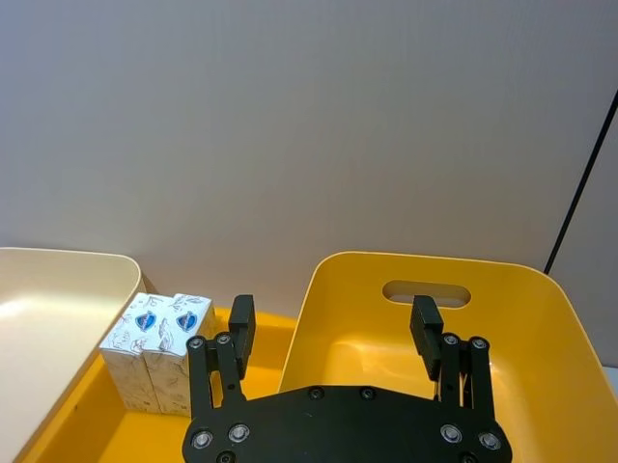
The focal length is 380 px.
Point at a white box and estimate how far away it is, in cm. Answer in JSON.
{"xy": [189, 315], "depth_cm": 31.5}
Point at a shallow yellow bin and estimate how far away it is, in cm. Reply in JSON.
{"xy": [556, 407], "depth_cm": 28.3}
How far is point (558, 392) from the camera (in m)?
0.284
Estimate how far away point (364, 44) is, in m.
0.245
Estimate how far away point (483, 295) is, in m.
0.346
